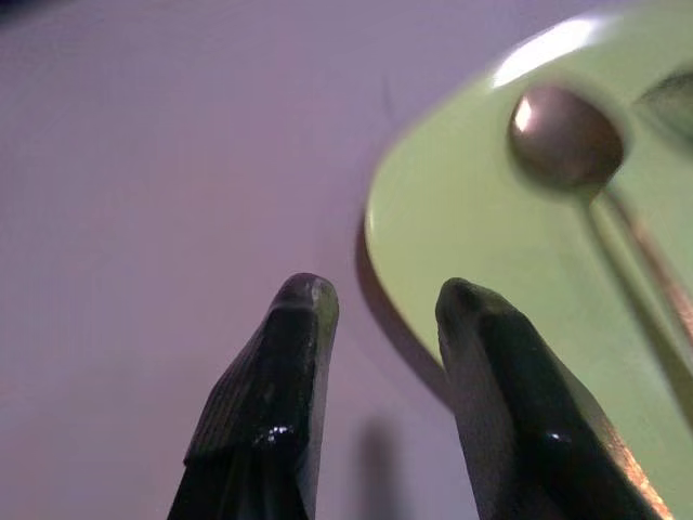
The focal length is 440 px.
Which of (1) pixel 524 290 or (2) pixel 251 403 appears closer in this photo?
(2) pixel 251 403

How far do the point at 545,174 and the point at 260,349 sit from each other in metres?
0.166

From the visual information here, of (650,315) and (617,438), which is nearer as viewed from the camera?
(617,438)

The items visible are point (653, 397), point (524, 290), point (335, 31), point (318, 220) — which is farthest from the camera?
point (335, 31)

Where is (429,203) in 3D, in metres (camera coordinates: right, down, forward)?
(0.037, -0.026, 0.201)

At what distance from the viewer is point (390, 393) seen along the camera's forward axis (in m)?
0.166

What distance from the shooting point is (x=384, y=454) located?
0.157m

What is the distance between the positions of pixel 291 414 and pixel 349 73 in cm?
25.2

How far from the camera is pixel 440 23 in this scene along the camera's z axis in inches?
10.60

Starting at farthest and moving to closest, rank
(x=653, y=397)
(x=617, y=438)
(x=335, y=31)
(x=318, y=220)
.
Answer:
1. (x=335, y=31)
2. (x=318, y=220)
3. (x=653, y=397)
4. (x=617, y=438)

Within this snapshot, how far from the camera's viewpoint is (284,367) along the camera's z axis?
68 mm

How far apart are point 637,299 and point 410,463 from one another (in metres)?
0.100

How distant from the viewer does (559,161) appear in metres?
0.194

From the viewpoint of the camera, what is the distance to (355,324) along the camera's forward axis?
0.603 feet

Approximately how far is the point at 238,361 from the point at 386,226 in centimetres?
13.1

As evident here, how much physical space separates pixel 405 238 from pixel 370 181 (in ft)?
0.140

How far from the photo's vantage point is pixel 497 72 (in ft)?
0.756

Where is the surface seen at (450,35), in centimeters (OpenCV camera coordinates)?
(6.1, -13.2, 25.9)

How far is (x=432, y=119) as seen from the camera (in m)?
0.228

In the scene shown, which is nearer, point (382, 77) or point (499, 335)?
point (499, 335)

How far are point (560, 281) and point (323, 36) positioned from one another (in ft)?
0.763

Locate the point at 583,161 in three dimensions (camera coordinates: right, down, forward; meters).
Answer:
(0.102, -0.042, 0.190)

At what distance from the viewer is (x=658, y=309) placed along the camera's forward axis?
155mm
